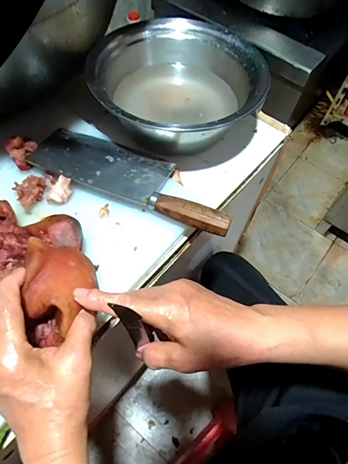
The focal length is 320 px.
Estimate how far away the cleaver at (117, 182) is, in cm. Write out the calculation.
Opposite edges: (37, 145), (232, 220)
Real size ≈ 27.7 cm
Apparent size = sqrt((232 - 37)^2 + (220 - 145)^2) = 209 px
Depth = focal length * real size / apparent size = 320 * 27.7 / 209 = 42.4 cm
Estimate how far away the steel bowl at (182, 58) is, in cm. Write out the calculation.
Opposite edges: (86, 83), (270, 83)
Real size ≈ 28.1 cm
Apparent size = 270 - 86 = 184 px
Depth = focal length * real size / apparent size = 320 * 28.1 / 184 = 48.9 cm
